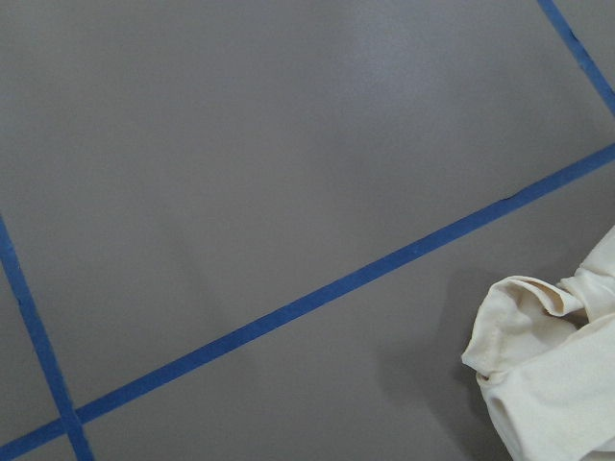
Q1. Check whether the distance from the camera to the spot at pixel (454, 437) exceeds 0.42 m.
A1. No

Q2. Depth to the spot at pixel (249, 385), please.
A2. Around 0.269 m

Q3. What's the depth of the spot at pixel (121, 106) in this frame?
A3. Around 0.299 m

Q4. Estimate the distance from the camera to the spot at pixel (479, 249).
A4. Around 0.281 m

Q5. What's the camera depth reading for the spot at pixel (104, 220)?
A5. Around 0.286 m

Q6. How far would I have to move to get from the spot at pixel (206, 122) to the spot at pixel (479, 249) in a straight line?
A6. Around 0.195 m

